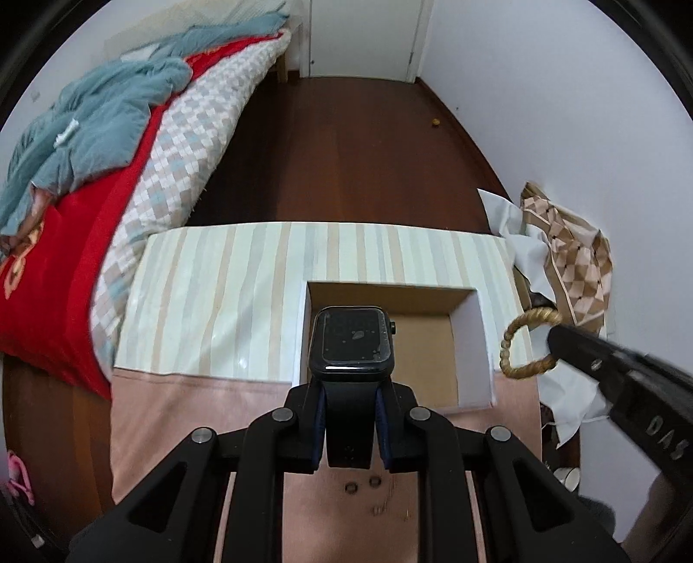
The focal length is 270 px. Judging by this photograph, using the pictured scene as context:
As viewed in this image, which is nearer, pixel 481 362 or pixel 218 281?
pixel 481 362

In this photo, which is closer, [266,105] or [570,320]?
[570,320]

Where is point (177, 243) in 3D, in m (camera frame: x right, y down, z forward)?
(-0.252, -0.075, 0.329)

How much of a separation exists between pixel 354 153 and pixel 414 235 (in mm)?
951

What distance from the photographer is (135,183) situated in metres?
0.338

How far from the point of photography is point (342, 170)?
1060mm

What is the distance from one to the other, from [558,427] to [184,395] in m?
0.857

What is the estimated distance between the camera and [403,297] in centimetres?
26.8

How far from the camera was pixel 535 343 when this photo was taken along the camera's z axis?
24.69 inches

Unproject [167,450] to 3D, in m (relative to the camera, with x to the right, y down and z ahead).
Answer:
(-0.207, 0.179, 0.212)

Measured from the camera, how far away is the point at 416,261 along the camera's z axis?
1.131 feet

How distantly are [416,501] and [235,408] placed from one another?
0.732ft

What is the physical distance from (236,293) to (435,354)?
0.807 feet

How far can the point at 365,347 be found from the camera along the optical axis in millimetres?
100

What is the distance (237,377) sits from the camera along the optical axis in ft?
0.862

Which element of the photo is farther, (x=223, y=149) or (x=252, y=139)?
(x=252, y=139)

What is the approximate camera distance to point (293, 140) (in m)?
1.141
